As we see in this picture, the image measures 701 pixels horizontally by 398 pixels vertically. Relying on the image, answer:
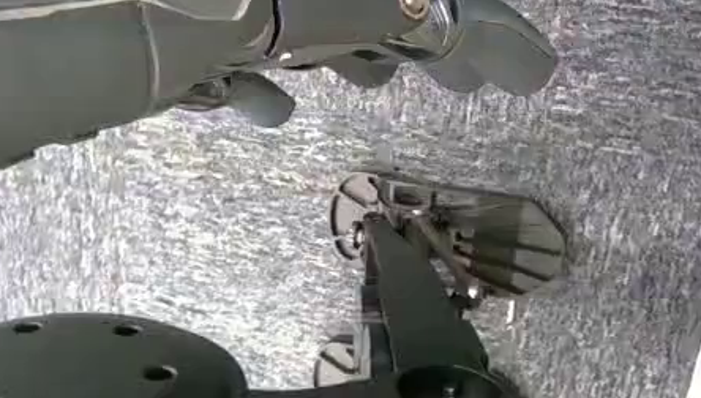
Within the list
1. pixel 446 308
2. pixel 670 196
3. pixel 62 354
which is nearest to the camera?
pixel 62 354

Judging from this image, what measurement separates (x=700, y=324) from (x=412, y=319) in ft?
1.179

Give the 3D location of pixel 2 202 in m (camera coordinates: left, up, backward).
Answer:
(0.470, -0.007, -0.929)

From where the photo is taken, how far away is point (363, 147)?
69.8 cm

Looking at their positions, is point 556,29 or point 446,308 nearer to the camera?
point 446,308

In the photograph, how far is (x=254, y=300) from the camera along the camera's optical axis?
79.6 centimetres

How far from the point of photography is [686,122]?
56.8 cm

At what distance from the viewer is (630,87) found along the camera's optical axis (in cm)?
58.2

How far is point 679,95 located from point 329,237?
36.9 centimetres

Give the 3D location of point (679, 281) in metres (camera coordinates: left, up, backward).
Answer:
(-0.297, -0.075, -0.594)

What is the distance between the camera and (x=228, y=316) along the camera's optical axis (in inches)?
32.16

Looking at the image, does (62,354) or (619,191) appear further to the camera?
(619,191)

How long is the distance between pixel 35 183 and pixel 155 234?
0.193m

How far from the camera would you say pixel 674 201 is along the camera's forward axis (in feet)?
1.912

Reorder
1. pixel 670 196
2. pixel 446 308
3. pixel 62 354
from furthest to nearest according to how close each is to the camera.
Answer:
1. pixel 670 196
2. pixel 446 308
3. pixel 62 354

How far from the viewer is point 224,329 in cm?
82.3

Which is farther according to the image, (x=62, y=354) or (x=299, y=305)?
(x=299, y=305)

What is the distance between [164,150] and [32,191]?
229mm

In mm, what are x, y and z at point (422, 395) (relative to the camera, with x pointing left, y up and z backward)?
(-33, -91, -305)

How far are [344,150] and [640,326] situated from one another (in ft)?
1.104

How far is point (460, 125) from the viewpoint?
651mm

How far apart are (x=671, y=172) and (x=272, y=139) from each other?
0.399 meters

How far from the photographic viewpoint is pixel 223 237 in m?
0.794
